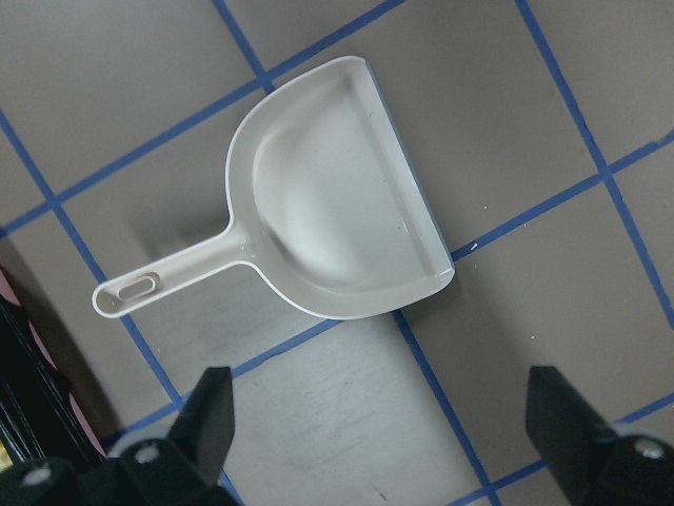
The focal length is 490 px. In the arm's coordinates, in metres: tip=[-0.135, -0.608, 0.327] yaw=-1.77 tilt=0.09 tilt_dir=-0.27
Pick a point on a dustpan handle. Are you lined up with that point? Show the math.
Dustpan handle: pixel (116, 297)
Where the gripper would land: (363, 252)
Offset right in the picture: about -0.202 m
Offset up in the picture: about -0.024 m
Picture right, in the arm's axes = (cos(yaw), sin(yaw)) = (cos(-1.77), sin(-1.77)) = (-0.198, -0.980)
Picture up, in the arm's axes = (-sin(yaw), cos(yaw)) = (0.980, -0.198)
Move = offset right * picture right + offset up * picture up = -0.202 * (-0.198, -0.980) + (-0.024) * (0.980, -0.198) = (0.016, 0.203) m
Target = tip + move = (-0.135, -0.608) + (0.016, 0.203) = (-0.119, -0.405) m
Length of the move = sqrt(0.016^2 + 0.203^2) = 0.204 m
Lined up (within 0.02 m)? 0.204 >= 0.02, so no
